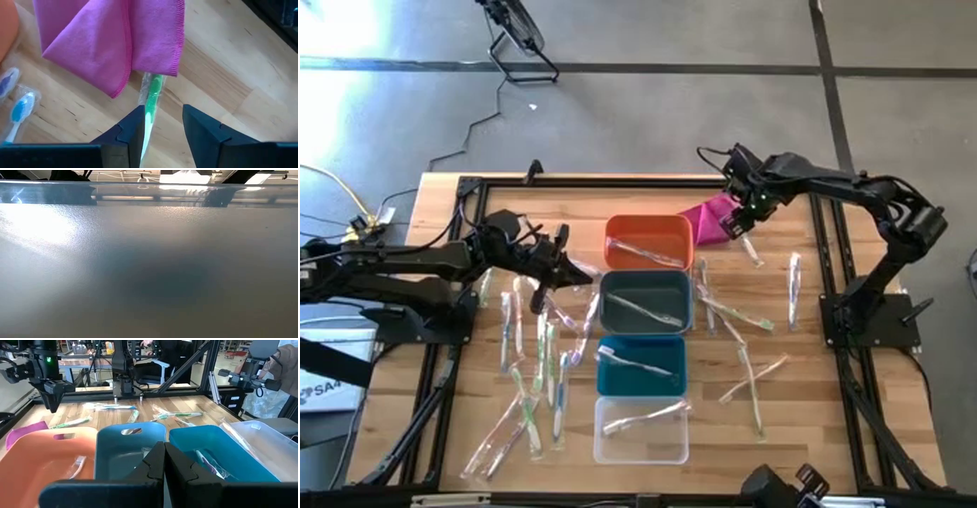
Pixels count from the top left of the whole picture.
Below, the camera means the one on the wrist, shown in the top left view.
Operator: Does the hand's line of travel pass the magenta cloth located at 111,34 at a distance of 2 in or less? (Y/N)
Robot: N
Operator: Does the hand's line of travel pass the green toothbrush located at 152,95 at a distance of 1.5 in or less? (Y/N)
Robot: Y
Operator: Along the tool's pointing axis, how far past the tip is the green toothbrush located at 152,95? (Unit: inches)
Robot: 2.0
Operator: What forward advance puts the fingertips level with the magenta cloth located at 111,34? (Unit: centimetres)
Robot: 5.2
